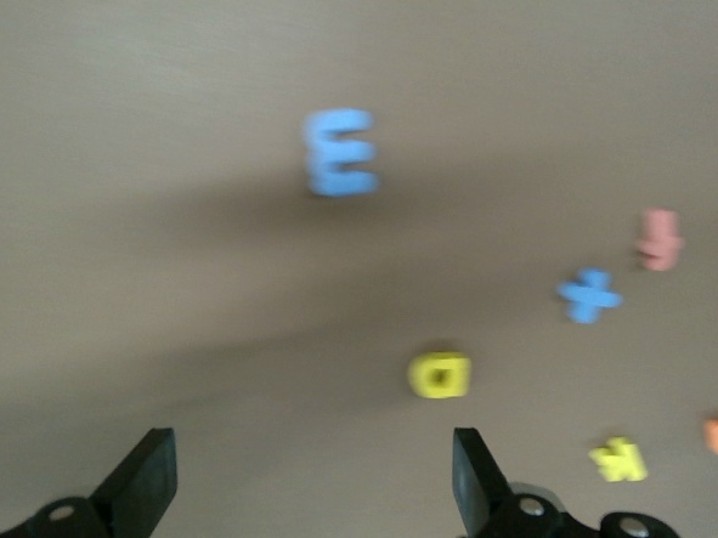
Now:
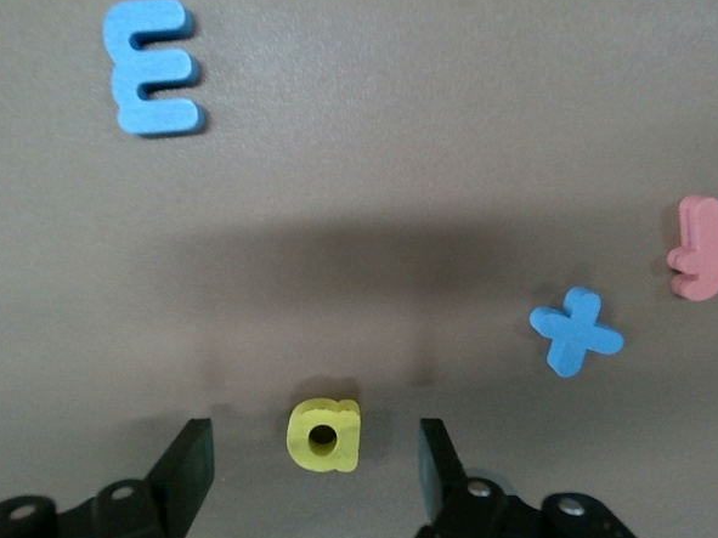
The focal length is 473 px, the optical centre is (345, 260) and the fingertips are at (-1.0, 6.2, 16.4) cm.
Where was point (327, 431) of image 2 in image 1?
[441, 372]
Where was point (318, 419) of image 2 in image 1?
[434, 365]
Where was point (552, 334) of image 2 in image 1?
[572, 297]
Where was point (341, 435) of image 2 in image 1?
[452, 373]
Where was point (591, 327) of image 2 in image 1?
[597, 291]
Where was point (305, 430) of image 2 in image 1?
[425, 373]
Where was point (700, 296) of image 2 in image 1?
[660, 268]
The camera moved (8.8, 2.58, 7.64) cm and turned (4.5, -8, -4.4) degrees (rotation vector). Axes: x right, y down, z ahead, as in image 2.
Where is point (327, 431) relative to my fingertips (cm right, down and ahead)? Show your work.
In image 1: (441, 372)
Lens distortion: small
With the camera's turn undone = (441, 372) rotated by (-4.5, 8, 4.4) degrees = (504, 427)
Disparity in x = 504 - 327 = 177 px
Pixels from centre = 504 - 345 = 159 px
Depth = (focal length · move right - pixels from centre · move ahead) / disparity = (473 · 8.8 - 159 · 7.64) / 177 = (4162.4 - 1214.76) / 177 = 2947.64 / 177 = 16.7 cm
Right of the camera = (x - centre x) · depth / focal length = (327 - 345) · 16.7 / 473 = -0.6 cm
Down from the camera = (y - centre y) · depth / focal length = (431 - 260) · 16.7 / 473 = 6.0 cm
From the fingertips = (right, down, depth) - fingertips = (-0.6, 6.0, 16.7) - (-1.0, 6.2, 16.4) = (0.4, -0.2, 0.3) cm
Between the fingers? yes
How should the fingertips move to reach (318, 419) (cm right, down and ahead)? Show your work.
In image 1: (434, 365)
Lens distortion: small
With the camera's turn undone = (434, 365) rotated by (-4.5, 8, 4.4) degrees = (497, 419)
Disparity in x = 497 - 318 = 179 px
Pixels from centre = 497 - 345 = 152 px
Depth = (focal length · move right - pixels from centre · move ahead) / disparity = (473 · 8.8 - 152 · 7.64) / 179 = (4162.4 - 1161.28) / 179 = 3001.12 / 179 = 16.8 cm
Right of the camera = (x - centre x) · depth / focal length = (318 - 345) · 16.8 / 473 = -1.0 cm
Down from the camera = (y - centre y) · depth / focal length = (419 - 260) · 16.8 / 473 = 5.6 cm
From the fingertips = (right, down, depth) - fingertips = (-1.0, 5.6, 16.8) - (-1.0, 6.2, 16.4) = (0.0, -0.6, 0.4) cm
Between the fingers? yes
